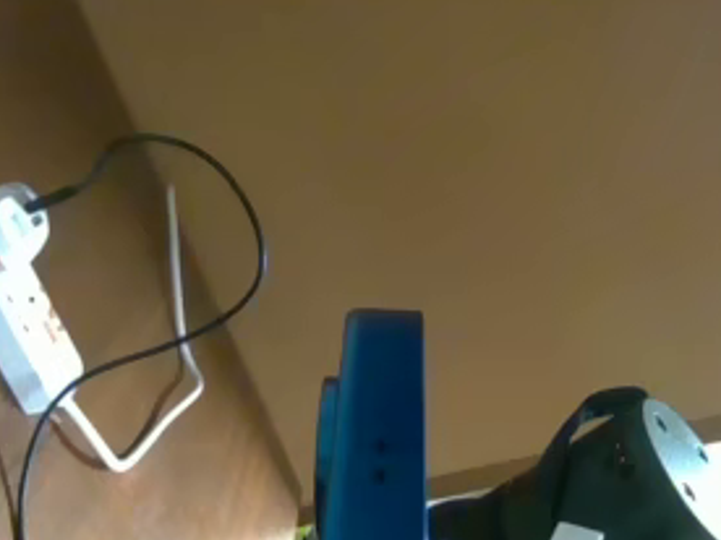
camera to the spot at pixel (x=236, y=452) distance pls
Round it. The spot at pixel (x=236, y=452) sits about 0.91 m away.
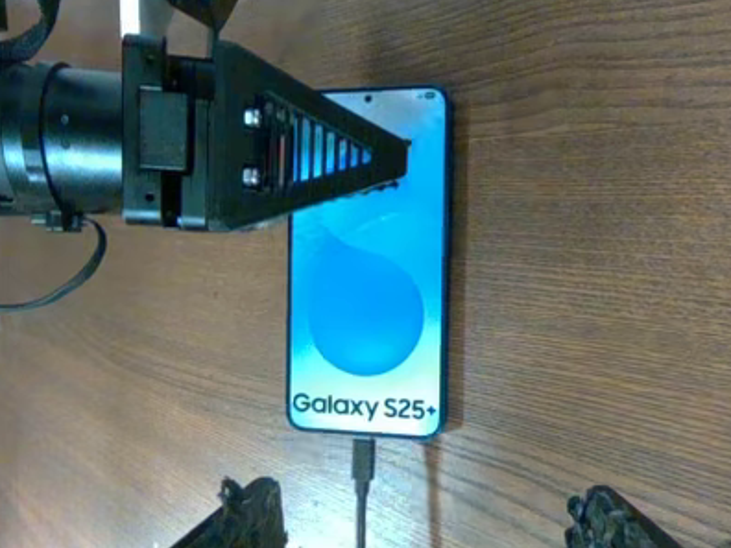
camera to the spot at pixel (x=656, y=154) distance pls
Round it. The spot at pixel (x=656, y=154) sits about 0.20 m away.
